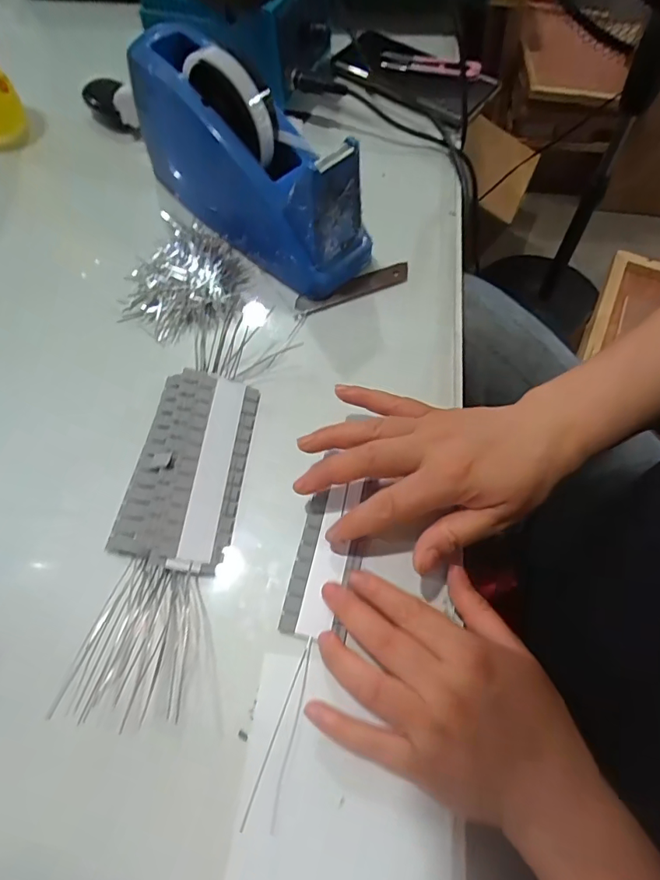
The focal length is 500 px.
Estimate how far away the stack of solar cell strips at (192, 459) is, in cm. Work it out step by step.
Endpoints: (217, 377), (162, 565)
Actual size ~ 12.9 cm
Apparent size = sqrt((217 - 162)**2 + (565 - 377)**2) = 196 px
Distance from the camera = focal length * actual size / apparent size = 500 * 12.9 / 196 = 32.9 cm
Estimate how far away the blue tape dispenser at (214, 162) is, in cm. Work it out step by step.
Endpoints: (130, 82), (372, 252)
Actual size ~ 22.8 cm
Apparent size = sqrt((372 - 130)**2 + (252 - 82)**2) = 296 px
Distance from the camera = focal length * actual size / apparent size = 500 * 22.8 / 296 = 38.5 cm
